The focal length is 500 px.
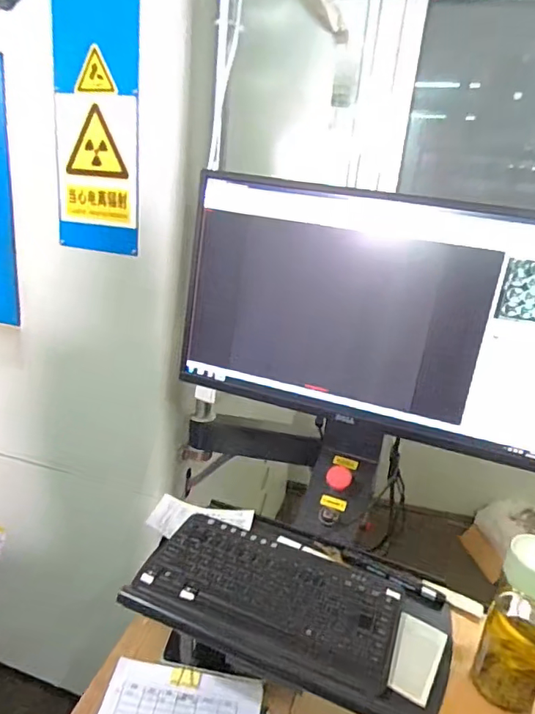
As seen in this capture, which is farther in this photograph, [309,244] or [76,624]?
[76,624]

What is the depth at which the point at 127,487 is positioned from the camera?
4.787 ft

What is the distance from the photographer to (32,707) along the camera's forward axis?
4.271ft

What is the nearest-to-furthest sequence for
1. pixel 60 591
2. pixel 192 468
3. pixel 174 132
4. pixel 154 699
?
1. pixel 154 699
2. pixel 174 132
3. pixel 192 468
4. pixel 60 591

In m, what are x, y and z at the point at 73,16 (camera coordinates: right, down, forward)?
(-0.303, -0.533, 0.787)

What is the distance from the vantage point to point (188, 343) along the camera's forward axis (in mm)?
797

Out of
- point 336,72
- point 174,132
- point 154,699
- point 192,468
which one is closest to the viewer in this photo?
point 154,699

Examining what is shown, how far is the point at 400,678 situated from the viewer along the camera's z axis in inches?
21.36

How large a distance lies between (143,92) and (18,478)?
3.109ft

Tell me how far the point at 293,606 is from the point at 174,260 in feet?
1.848

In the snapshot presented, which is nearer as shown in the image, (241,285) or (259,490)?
(241,285)

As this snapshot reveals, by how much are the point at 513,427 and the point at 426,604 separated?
256 mm

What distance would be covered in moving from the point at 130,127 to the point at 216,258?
0.257 metres

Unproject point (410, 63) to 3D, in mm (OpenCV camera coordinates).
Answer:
(489, -1008, 1725)

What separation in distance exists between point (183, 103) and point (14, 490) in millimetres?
997

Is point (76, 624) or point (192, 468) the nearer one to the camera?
point (192, 468)

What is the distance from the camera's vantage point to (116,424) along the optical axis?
1.409m

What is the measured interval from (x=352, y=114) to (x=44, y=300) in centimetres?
127.9

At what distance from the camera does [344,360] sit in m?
0.805

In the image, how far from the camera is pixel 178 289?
88.7 cm

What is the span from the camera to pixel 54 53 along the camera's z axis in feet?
2.669

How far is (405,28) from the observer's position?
5.590ft

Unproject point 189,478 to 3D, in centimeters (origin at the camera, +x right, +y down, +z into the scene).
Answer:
(-16.0, 24.9, 103.0)
